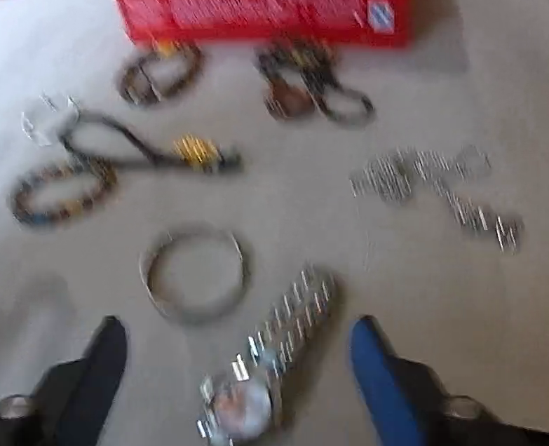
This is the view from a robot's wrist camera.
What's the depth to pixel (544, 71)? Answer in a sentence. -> Looking through the camera, pixel (544, 71) is about 0.269 metres away.
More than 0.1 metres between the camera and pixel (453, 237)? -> Yes
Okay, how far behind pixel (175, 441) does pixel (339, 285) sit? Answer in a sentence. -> Along the optical axis, pixel (339, 285) lies beyond pixel (175, 441) by 0.035 metres.
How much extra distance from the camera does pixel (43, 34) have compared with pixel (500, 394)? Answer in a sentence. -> Relative to the camera, pixel (43, 34) is deeper than pixel (500, 394) by 0.255 metres.
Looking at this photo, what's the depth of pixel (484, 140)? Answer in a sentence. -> Seen from the camera, pixel (484, 140) lies at a depth of 0.230 metres.
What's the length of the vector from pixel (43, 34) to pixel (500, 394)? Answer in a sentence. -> The estimated distance from pixel (500, 394) to pixel (43, 34) is 0.519 metres.
